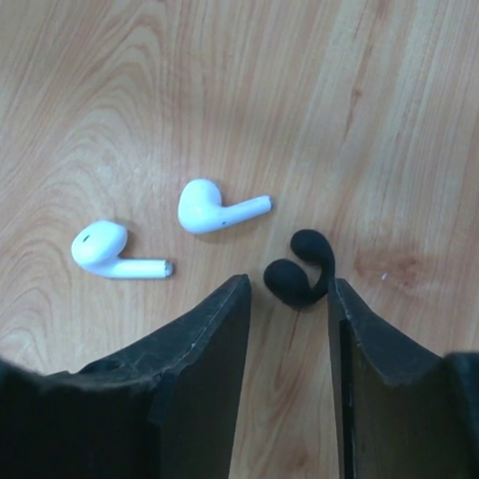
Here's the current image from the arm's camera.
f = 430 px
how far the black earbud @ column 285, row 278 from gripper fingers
4 mm

